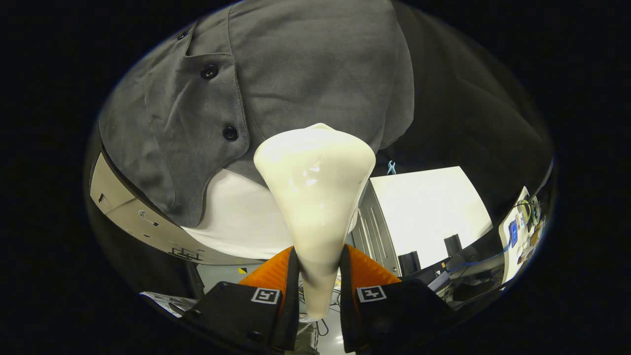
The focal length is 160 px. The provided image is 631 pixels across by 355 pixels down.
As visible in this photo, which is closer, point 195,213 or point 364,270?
point 364,270

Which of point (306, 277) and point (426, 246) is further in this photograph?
point (426, 246)

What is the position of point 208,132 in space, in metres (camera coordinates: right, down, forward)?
(-0.108, -0.058, 0.124)

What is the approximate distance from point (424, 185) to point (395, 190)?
0.472 feet

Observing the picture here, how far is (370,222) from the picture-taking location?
1.987 ft

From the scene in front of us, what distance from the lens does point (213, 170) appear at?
0.15m

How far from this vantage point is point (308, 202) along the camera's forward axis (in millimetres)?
127

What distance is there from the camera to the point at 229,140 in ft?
0.43

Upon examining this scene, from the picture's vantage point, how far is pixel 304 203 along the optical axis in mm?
128

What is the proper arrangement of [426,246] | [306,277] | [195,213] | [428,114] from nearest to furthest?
1. [306,277]
2. [195,213]
3. [426,246]
4. [428,114]

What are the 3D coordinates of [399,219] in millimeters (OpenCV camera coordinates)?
(271, 138, 486)

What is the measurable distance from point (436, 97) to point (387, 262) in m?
0.96

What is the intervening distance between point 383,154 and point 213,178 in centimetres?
114.5

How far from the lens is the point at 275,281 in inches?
3.12

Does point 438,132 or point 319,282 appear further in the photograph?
point 438,132

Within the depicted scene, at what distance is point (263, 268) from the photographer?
94mm

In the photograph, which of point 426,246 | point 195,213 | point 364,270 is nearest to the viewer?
point 364,270

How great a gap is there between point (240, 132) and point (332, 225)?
12.3cm

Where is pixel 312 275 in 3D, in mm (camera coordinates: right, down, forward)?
(-6, 87, 113)

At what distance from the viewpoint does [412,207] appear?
503mm

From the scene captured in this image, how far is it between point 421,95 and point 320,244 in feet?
3.35

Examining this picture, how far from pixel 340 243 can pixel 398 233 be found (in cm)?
43.3

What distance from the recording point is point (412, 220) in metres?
0.48
